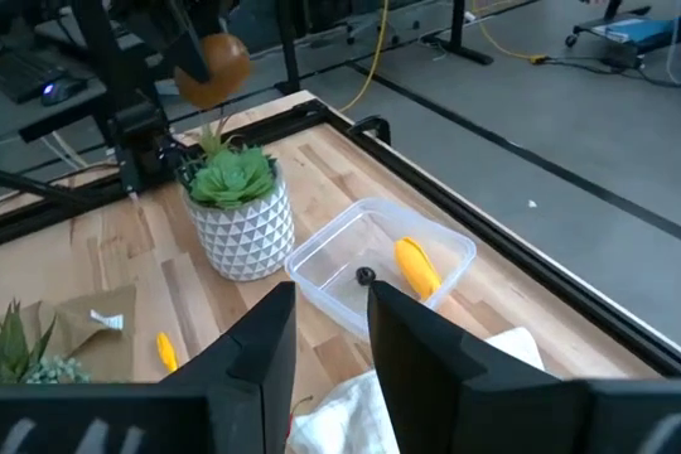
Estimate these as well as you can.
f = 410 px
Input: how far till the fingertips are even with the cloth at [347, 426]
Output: approximately 18.7 cm
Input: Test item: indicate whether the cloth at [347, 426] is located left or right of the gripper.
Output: right
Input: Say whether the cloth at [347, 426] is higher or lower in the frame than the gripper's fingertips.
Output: lower
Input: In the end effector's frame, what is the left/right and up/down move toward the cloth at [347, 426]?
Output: 3.4 cm right and 24.4 cm down
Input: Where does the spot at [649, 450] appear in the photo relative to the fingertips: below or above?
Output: below
